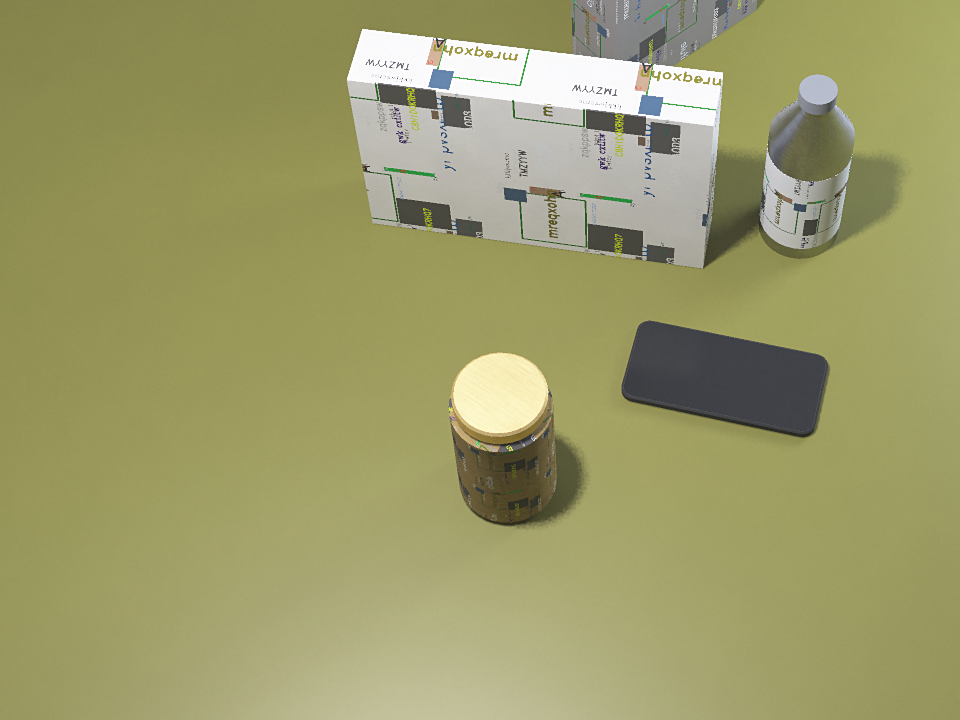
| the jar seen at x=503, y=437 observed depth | 141 cm |
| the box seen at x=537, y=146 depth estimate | 155 cm |
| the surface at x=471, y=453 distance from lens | 144 cm |
